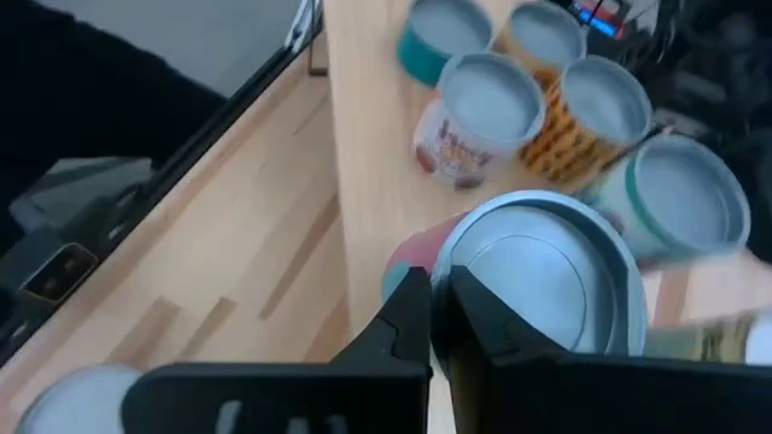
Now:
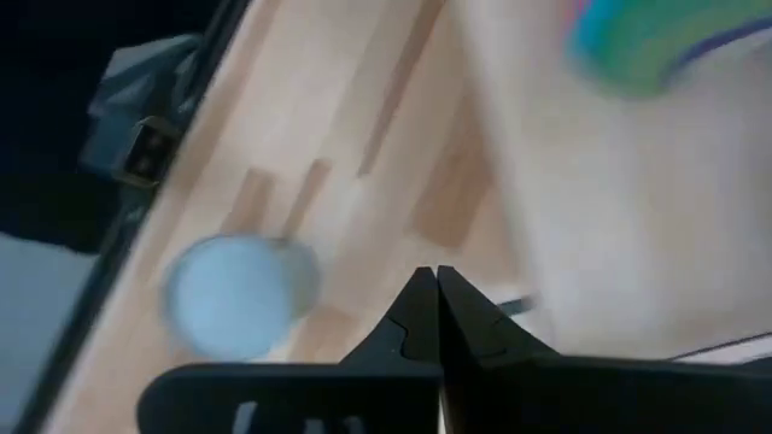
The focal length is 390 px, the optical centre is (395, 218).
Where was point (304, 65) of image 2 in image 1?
[232, 216]
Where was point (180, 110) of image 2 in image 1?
[108, 237]
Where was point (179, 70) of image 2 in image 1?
[116, 204]
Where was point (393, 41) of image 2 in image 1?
[311, 208]
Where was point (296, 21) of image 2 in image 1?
[233, 180]
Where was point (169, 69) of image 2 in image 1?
[107, 203]
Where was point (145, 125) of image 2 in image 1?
[64, 251]
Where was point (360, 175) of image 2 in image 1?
[261, 316]
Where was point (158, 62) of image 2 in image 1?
[99, 196]
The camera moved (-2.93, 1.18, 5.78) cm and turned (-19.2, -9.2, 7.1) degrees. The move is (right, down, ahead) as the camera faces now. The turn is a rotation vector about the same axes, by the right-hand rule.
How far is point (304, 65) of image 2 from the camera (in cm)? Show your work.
Match in image 1: (232, 216)
Lens distortion: small
Without the rotation = (232, 216) rotated by (19.2, 9.2, -7.1) degrees = (289, 101)
Disparity in y = 101 - 65 = 36 px
Pixels from centre = 101 - 218 = -117 px
Depth = (focal length * move down - pixels from centre * move ahead) / disparity = (390 * 1.18 - (-117) * 5.78) / 36 = (460.2 - (-676.26)) / 36 = 1136.46 / 36 = 31.6 cm
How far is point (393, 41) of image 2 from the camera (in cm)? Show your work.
Match in image 1: (311, 208)
Lens distortion: small
Without the rotation = (311, 208) rotated by (19.2, 9.2, -7.1) degrees = (363, 80)
Disparity in y = 80 - 41 = 39 px
Pixels from centre = 80 - 218 = -138 px
Depth = (focal length * move down - pixels from centre * move ahead) / disparity = (390 * 1.18 - (-138) * 5.78) / 39 = (460.2 - (-797.64)) / 39 = 1257.84 / 39 = 32.3 cm
